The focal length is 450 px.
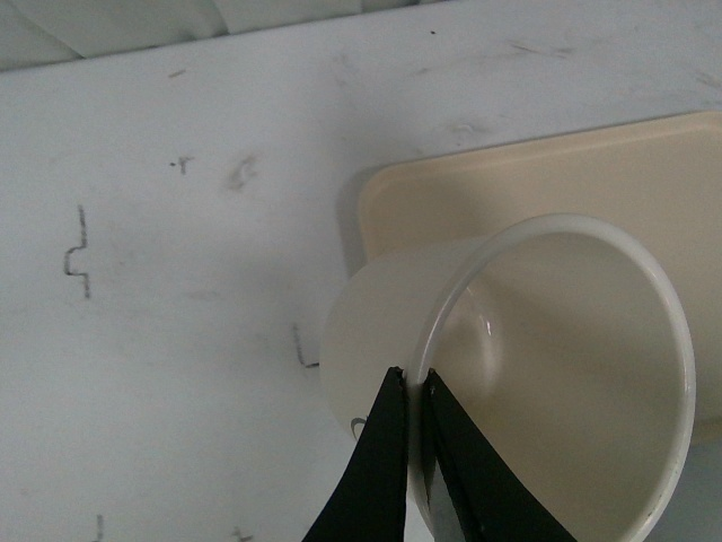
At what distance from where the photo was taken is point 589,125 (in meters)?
0.345

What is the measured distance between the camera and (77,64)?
1.202 ft

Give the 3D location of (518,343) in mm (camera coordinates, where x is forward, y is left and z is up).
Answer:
(177, -62, -26)

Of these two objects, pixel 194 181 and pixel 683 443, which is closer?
pixel 683 443

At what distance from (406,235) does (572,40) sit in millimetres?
229

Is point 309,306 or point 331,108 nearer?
point 309,306

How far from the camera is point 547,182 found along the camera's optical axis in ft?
1.076

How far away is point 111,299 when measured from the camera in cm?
30.9

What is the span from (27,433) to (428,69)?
387 millimetres

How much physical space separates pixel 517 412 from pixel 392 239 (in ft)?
0.558

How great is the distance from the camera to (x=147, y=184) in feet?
1.100

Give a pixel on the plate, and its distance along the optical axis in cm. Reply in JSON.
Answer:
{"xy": [632, 158], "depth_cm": 33.4}

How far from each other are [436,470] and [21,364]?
0.323 m

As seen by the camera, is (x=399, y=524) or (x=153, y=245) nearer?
(x=399, y=524)

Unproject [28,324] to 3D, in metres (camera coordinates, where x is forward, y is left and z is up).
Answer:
(0.304, 0.227, -0.032)

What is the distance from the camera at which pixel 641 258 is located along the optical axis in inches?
4.41

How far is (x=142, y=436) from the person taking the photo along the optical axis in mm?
282

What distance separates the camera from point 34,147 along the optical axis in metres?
0.346
